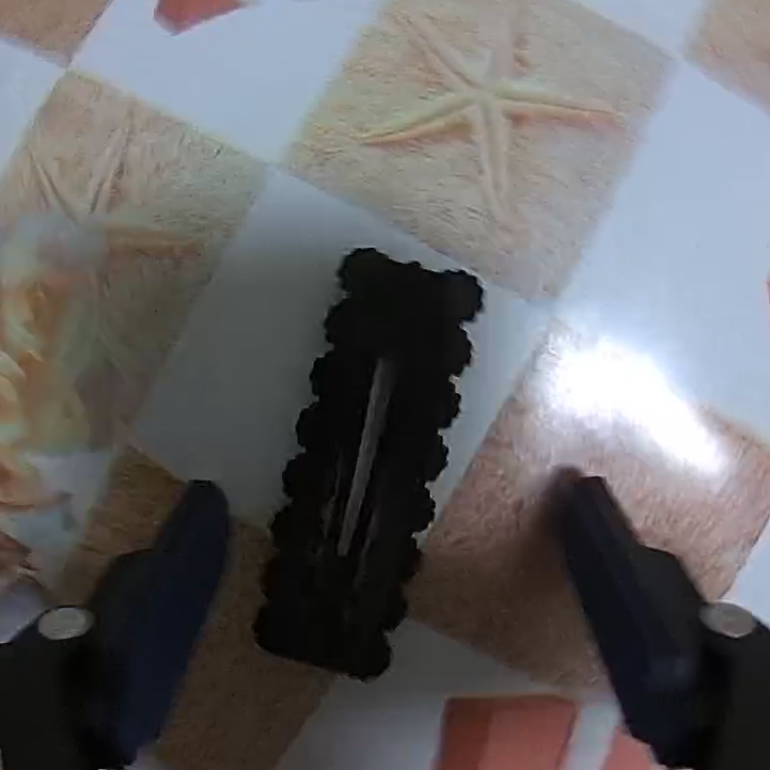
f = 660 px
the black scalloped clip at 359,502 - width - 0.027 m
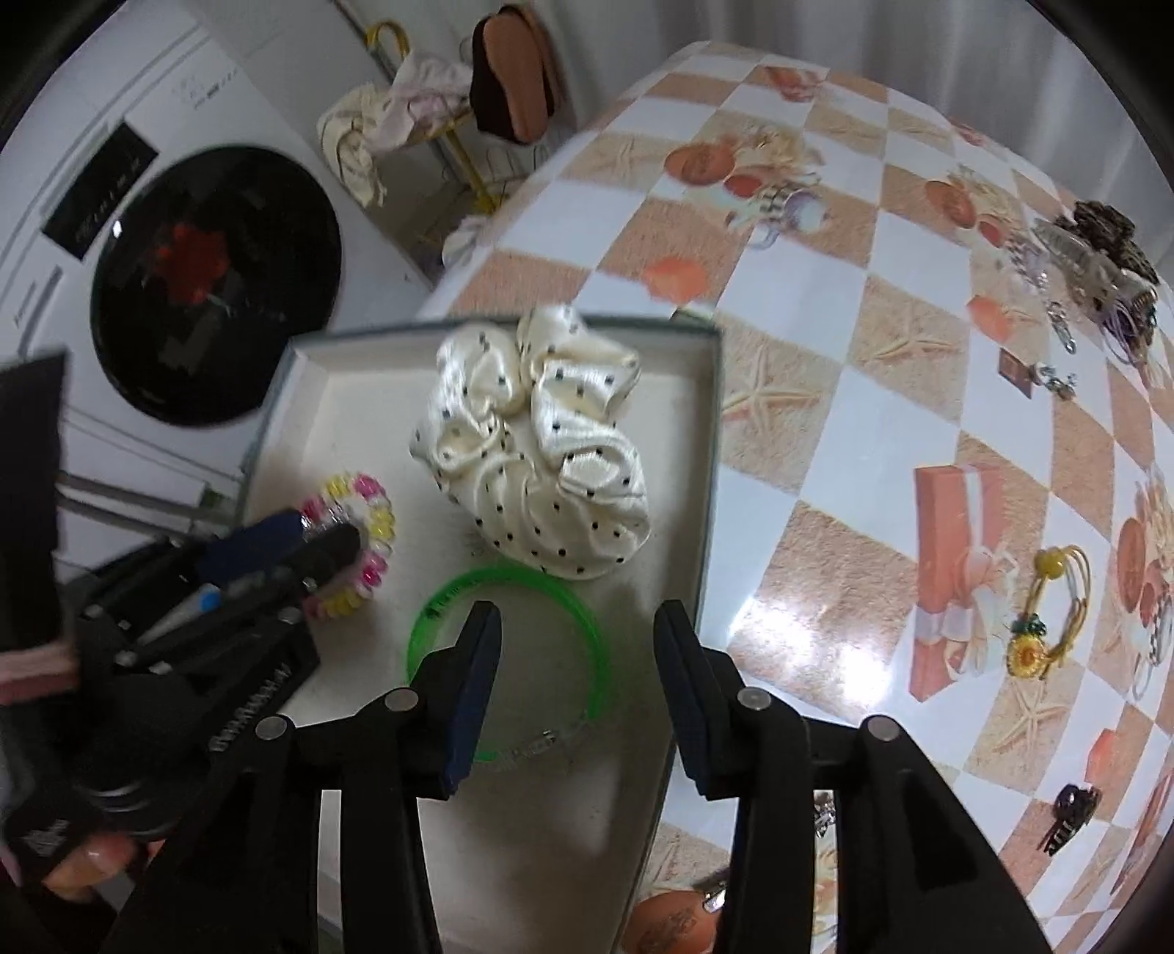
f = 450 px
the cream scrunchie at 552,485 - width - 0.072 m
